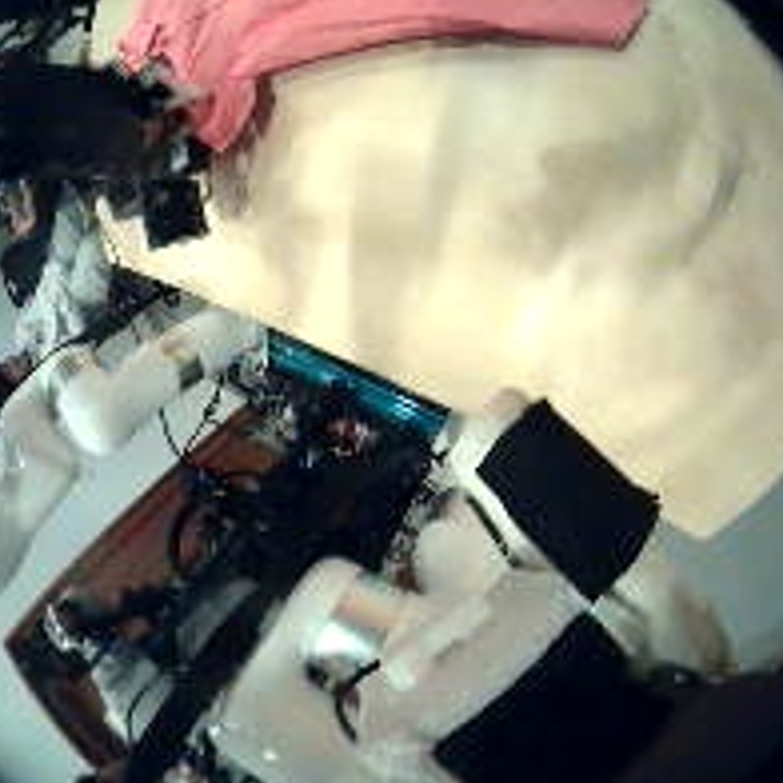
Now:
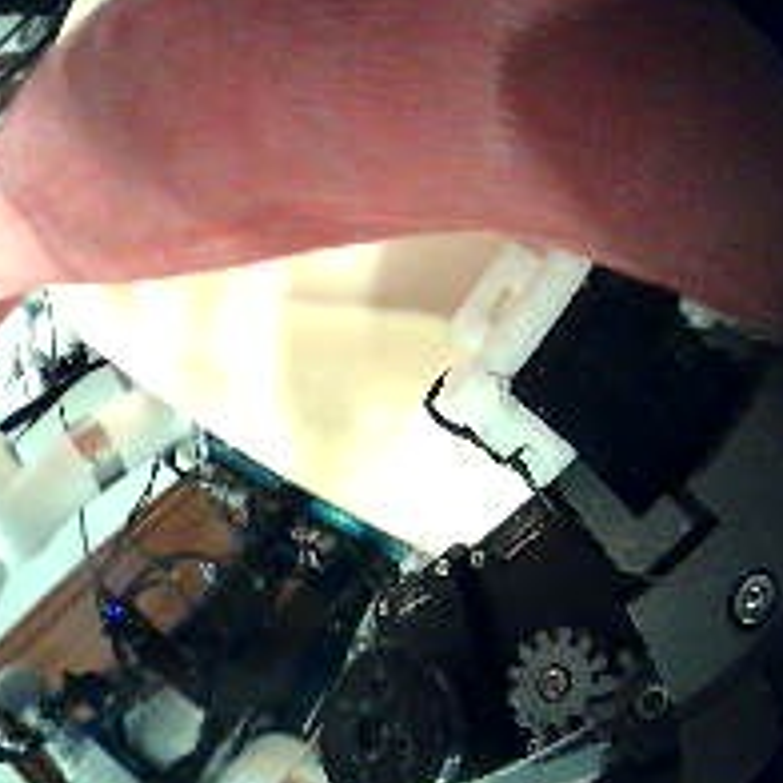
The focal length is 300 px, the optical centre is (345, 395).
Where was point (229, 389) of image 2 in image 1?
[299, 286]
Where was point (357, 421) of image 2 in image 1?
[400, 295]
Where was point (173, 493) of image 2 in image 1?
[217, 434]
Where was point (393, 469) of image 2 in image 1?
[427, 333]
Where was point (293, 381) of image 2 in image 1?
[352, 270]
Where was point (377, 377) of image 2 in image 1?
[414, 259]
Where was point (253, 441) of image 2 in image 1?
[316, 329]
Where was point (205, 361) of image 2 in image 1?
[279, 266]
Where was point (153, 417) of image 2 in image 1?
[224, 327]
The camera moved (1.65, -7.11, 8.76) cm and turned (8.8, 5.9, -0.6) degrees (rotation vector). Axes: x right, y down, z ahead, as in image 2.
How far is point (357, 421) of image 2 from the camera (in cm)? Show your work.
Match in image 1: (400, 295)
Lens distortion: small
Without the rotation = (400, 295) rotated by (-8.8, -5.9, 0.6) degrees = (368, 345)
Shift in y = 345 - 421 = -76 px
Pixels from centre = 345 - 395 = -50 px
Depth = (focal length * move down - pixels from centre * move ahead) / shift = (300 * (-7.11) - (-50) * 8.76) / (-76) = (-2133 - (-438)) / (-76) = -1695 / (-76) = 22.3 cm
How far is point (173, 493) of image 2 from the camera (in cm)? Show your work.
Match in image 1: (217, 434)
Lens distortion: too large to triangulate
Estimated depth: about 151.9 cm
